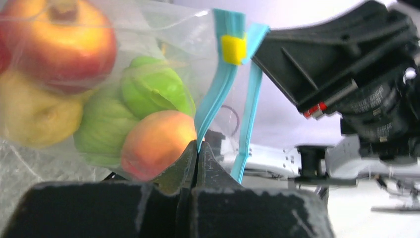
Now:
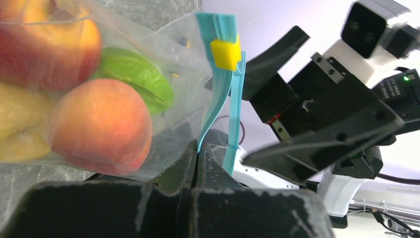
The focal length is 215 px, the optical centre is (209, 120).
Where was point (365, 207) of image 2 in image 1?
[370, 174]
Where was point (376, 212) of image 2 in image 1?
[379, 179]
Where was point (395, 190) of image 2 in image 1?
hidden
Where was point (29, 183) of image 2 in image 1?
hidden
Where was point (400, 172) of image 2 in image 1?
hidden
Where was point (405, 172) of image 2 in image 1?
hidden
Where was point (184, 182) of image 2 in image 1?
on the gripper
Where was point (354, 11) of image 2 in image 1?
moved
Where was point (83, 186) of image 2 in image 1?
on the gripper
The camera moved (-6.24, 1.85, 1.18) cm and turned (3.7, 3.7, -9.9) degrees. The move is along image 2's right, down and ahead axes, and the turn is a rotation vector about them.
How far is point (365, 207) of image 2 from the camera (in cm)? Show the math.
Same point in image 1: (370, 174)
Lens distortion: small
Corrected for the turn = (370, 174) rotated by (-3.7, -3.7, 9.9) degrees = (340, 212)
Shift in x = 340 − 365 = -25 px
Pixels from centre = 340 − 209 = 131 px
Depth = (focal length × move right − pixels from centre × move ahead) ÷ shift = (215 × (-6.24) − 131 × 1.18) ÷ (-25) = (-1341.6 − 154.58) ÷ (-25) = -1496.18 ÷ (-25) = 59.8 cm
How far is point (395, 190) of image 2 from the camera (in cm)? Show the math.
Same point in image 1: hidden, so can't triangulate
Estimated depth ≈ 63.2 cm
